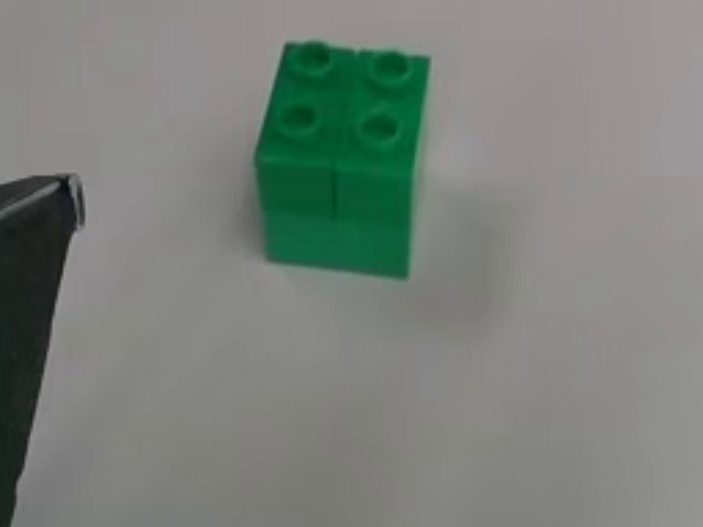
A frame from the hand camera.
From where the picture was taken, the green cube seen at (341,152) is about 0.194 m away.
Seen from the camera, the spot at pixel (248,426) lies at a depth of 0.204 m.
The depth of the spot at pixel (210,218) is 0.230 m.
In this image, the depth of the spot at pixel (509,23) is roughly 0.257 m.
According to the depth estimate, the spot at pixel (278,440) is 0.203 m from the camera.
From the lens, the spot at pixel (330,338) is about 0.215 m away.
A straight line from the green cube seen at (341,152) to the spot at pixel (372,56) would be 0.022 m long.
